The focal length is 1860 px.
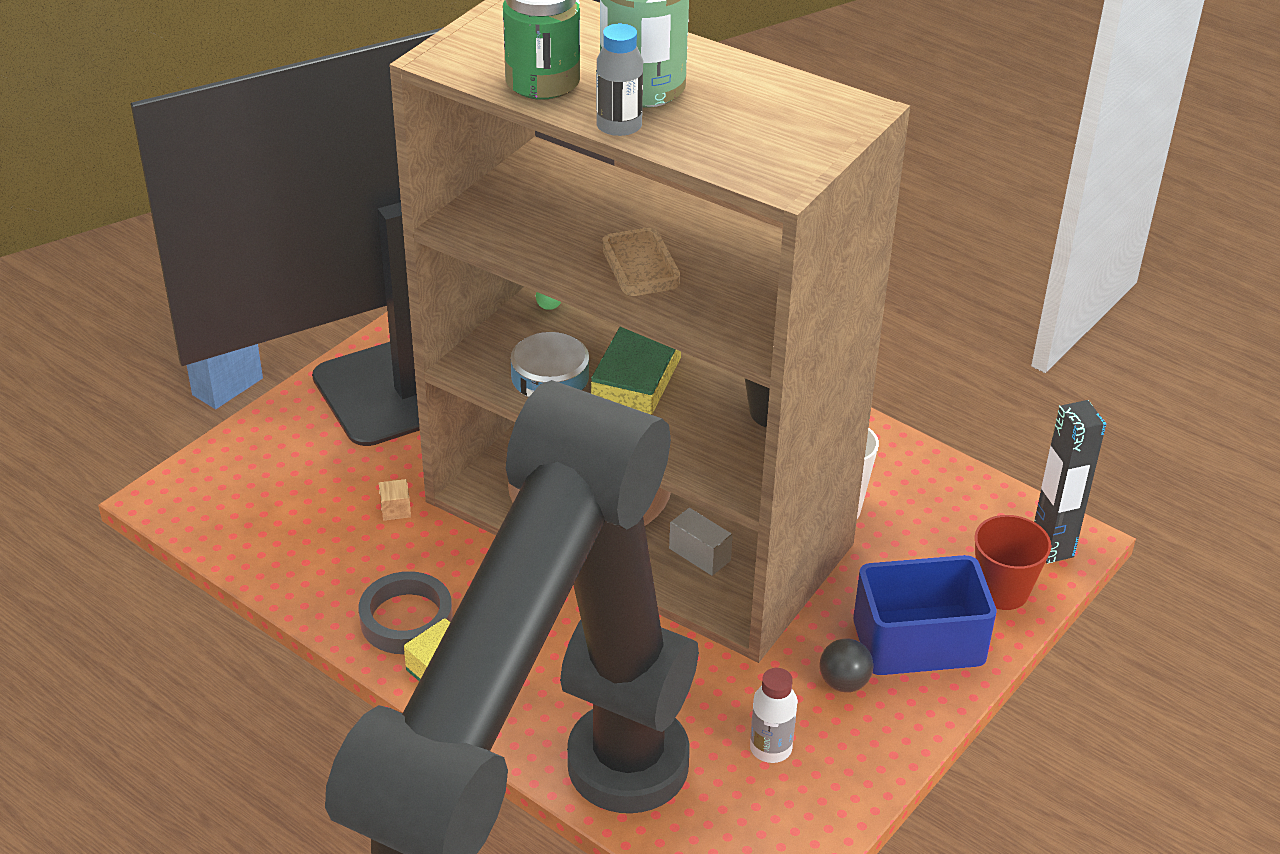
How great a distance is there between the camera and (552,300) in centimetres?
210.9

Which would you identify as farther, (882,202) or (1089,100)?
(1089,100)

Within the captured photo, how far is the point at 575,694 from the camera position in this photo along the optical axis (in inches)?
70.28

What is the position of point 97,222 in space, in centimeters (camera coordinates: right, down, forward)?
(-118.2, -44.5, 405.1)

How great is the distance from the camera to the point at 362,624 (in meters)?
2.008

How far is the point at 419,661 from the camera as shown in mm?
1947

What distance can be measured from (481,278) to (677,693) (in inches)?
21.71

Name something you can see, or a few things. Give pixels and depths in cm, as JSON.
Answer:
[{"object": "block", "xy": [394, 499], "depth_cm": 213.6}, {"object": "bottle", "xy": [773, 717], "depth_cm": 185.2}]

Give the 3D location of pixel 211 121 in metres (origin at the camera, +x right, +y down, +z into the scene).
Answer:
(-0.454, -0.324, 1.970)

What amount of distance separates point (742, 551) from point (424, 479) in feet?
1.239

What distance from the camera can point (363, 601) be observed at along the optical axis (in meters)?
2.026

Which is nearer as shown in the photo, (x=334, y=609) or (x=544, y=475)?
(x=544, y=475)

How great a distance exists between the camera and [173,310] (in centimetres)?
209.2

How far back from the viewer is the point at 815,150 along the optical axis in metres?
1.694

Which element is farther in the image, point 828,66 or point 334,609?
point 828,66

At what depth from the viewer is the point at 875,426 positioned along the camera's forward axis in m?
2.294

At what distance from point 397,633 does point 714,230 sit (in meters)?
0.546

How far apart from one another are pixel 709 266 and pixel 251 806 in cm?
144.3
